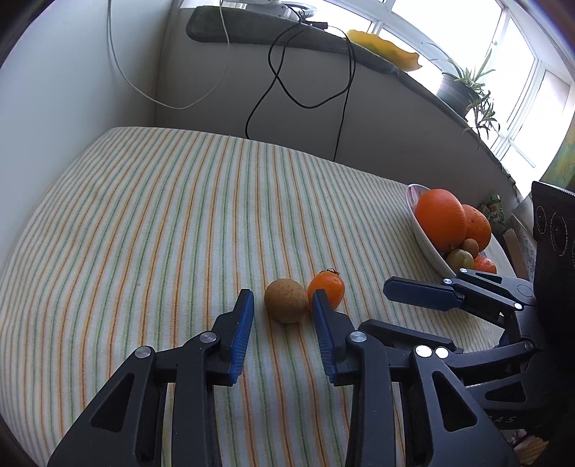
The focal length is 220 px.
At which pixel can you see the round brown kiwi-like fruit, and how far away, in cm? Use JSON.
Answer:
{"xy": [286, 300], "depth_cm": 12.0}

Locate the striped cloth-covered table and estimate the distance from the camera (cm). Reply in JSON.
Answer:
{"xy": [151, 223], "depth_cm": 14.0}

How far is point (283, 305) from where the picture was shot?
0.393 ft

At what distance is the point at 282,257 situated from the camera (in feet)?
0.522

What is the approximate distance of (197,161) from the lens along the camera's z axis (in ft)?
0.654

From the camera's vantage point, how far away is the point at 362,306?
152 mm

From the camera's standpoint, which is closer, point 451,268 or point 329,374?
point 329,374

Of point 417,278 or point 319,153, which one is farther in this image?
point 319,153

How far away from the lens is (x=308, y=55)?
1.019ft

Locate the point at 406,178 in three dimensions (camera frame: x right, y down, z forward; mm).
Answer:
(368, -179, 566)

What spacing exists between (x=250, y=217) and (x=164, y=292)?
0.089 m

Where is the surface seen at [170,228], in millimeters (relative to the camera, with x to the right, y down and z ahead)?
(-80, -8, 143)

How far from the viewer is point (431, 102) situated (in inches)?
14.84

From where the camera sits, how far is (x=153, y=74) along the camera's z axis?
0.280 m

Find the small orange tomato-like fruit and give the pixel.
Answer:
[326,287]

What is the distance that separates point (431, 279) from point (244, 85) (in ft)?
1.460

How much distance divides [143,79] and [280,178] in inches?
12.99

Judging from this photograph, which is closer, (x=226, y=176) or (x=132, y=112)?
(x=226, y=176)

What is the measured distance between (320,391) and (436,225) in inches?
7.61

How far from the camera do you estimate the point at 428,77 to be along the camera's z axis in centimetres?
74.2
